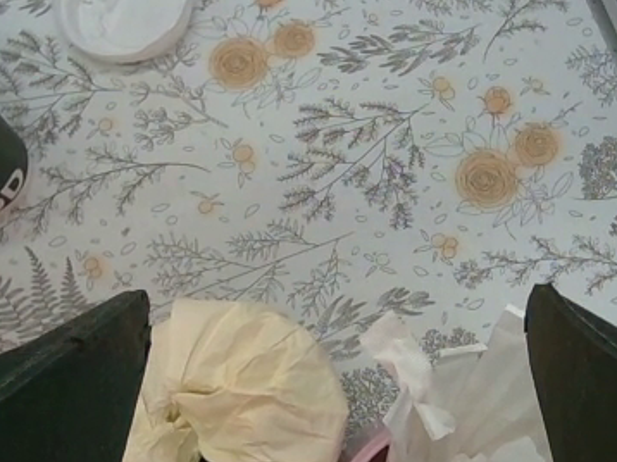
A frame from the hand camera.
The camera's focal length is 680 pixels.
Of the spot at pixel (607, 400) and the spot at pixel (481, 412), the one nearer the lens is the spot at pixel (607, 400).
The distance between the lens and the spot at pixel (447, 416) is 198 mm.
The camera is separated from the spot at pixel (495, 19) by 457 mm.
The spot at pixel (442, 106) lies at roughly 442 mm from the camera.
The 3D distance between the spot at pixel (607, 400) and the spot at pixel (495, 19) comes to 402 mm.
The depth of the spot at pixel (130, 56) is 445 mm.
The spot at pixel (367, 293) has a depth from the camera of 413 mm.
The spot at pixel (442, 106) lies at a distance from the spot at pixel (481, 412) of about 283 mm.
